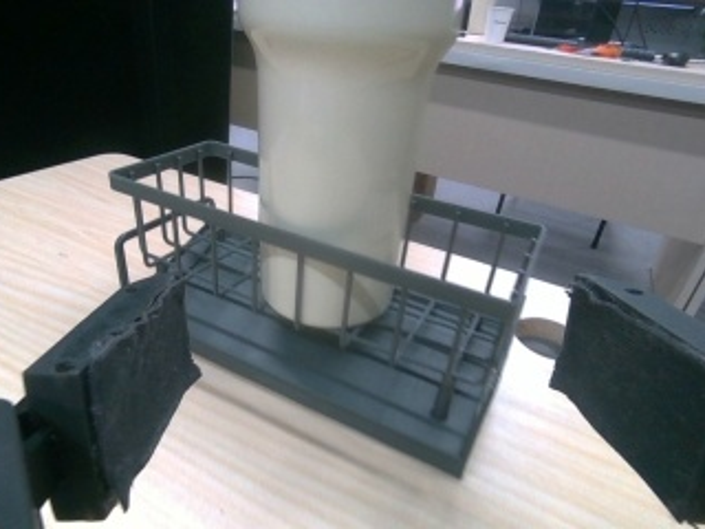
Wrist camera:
Find the depth of the spot at x=668, y=184. (in cm)
Around 134.6 centimetres.
Camera distance of the spot at x=448, y=408? (in cm)
It's 24.7 centimetres away.
For the spot at x=481, y=347 and the spot at x=485, y=40, whose distance to the camera is larger?
The spot at x=485, y=40 lies farther out.
